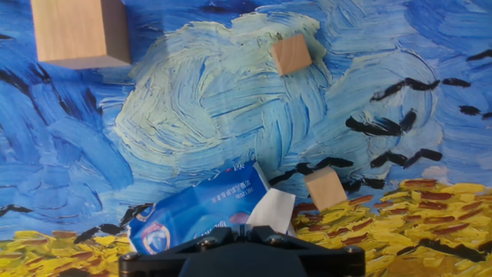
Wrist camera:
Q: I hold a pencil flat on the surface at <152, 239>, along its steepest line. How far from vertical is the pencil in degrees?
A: 70 deg
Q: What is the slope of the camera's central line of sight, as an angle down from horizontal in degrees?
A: 85 deg
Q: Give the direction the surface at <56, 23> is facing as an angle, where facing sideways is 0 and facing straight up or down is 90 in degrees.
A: 89 deg
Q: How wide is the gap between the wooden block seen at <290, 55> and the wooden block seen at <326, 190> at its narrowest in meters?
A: 0.097 m
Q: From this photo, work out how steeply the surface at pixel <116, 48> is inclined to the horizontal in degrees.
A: 88 deg
